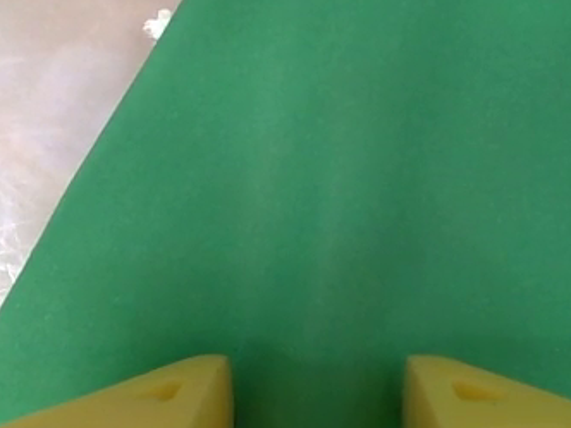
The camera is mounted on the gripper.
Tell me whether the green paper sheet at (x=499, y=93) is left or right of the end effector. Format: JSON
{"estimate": "right"}
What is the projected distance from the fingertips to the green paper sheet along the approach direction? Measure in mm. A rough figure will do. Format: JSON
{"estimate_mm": 20}
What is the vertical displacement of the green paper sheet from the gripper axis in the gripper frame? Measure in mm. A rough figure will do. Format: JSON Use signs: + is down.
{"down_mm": -36}
